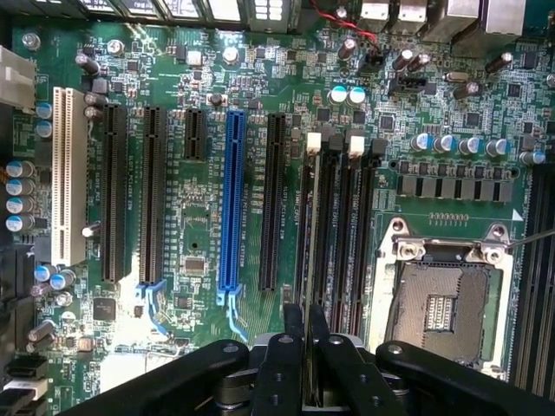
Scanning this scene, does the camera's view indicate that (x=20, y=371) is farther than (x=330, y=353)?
Yes

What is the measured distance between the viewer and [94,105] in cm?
16.6

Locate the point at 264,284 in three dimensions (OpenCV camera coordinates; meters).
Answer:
(-0.007, 0.037, 0.176)

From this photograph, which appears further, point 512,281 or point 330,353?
point 512,281

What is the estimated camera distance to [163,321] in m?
0.184

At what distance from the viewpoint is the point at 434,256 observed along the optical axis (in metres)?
0.183

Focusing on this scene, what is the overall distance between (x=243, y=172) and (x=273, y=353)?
0.099 m

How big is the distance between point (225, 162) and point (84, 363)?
5.30 inches

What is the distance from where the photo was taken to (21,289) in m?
0.169

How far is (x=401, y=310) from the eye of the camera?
18.4cm

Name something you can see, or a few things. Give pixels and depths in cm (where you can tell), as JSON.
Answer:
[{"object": "bare CPU socket", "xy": [441, 304], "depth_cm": 18.5}, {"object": "ram", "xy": [309, 235]}]

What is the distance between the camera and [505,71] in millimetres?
177

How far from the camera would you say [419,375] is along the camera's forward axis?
9.1 centimetres

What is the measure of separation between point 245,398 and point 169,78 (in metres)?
0.151

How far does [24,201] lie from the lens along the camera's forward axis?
0.558 ft

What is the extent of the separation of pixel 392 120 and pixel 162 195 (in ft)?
0.412

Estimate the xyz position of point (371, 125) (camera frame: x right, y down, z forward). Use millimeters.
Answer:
(49, -45, 178)
